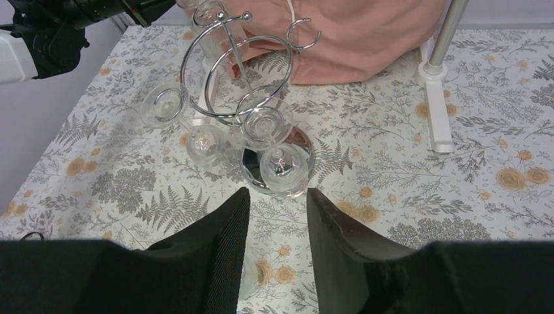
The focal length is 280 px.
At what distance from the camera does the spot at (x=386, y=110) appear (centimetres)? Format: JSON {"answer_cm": 56.6}
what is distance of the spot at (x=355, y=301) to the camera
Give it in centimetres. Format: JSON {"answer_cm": 6.0}
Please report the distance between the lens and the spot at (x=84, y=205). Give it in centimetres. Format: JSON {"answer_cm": 59.6}
